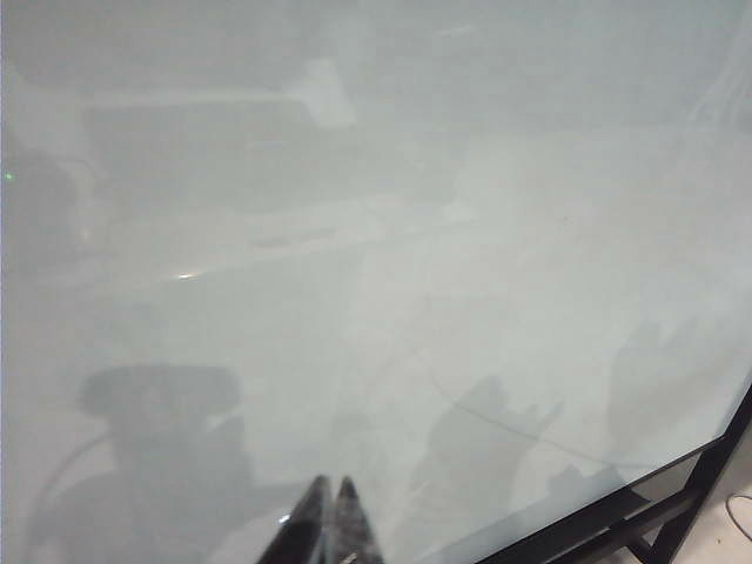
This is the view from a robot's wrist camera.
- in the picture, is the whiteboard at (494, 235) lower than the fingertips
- No.
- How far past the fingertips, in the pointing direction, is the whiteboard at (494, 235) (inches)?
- The whiteboard at (494, 235) is 11.1 in ahead.
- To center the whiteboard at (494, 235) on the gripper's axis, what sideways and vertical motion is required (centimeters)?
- Go 8.3 cm right and 7.4 cm down.
